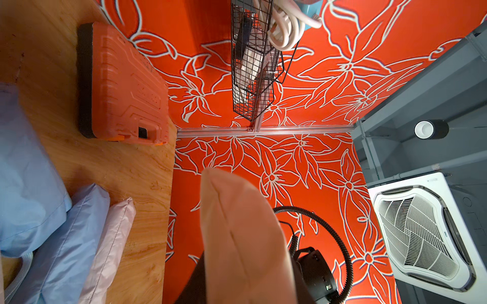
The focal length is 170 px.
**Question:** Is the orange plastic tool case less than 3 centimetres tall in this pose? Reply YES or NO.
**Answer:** NO

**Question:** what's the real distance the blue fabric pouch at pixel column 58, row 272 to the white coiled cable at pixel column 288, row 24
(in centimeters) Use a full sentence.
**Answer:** The segment joining the blue fabric pouch at pixel column 58, row 272 and the white coiled cable at pixel column 288, row 24 has a length of 41.6 centimetres.

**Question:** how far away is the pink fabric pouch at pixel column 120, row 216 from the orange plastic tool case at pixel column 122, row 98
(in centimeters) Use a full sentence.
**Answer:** The straight-line distance between the orange plastic tool case at pixel column 122, row 98 and the pink fabric pouch at pixel column 120, row 216 is 21.0 centimetres.

